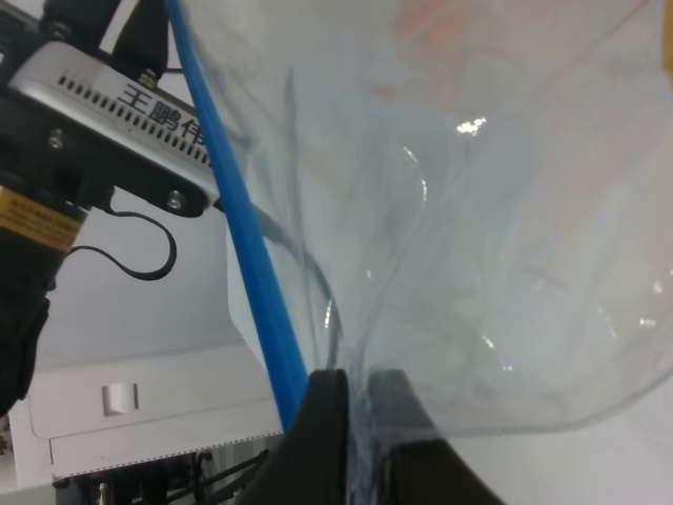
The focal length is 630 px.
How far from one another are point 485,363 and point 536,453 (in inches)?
2.76

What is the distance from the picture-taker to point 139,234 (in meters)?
0.830

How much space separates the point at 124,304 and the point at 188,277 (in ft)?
0.315

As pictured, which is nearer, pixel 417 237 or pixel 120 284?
pixel 417 237

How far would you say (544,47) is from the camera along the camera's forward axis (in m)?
0.282

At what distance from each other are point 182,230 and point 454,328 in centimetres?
61.7

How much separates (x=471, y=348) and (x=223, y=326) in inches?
29.72

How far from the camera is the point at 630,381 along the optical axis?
26.2 centimetres

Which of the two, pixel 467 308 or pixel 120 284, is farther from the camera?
pixel 120 284

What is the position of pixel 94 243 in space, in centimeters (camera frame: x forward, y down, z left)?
(81.6, -1.7, 30.7)

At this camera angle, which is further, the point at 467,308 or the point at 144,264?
the point at 144,264

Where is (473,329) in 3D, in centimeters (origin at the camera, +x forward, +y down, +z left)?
(29.6, 3.4, -6.5)

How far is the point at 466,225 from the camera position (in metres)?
0.298

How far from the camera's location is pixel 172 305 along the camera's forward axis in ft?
3.062

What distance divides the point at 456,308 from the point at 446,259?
0.94 inches

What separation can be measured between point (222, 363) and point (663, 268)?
90.2cm

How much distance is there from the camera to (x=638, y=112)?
0.256 meters

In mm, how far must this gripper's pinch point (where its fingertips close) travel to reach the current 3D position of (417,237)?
194

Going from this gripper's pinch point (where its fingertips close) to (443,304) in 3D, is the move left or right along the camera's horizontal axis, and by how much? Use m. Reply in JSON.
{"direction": "right", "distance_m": 0.047}

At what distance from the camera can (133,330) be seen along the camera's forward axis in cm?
94.2

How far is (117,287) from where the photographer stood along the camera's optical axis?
2.867ft

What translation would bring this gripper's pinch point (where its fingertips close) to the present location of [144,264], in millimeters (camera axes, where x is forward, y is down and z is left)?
(744, -20, 262)

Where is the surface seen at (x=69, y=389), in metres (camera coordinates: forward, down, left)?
(1.000, 0.208, 0.413)

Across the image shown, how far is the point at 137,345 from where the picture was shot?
0.971m
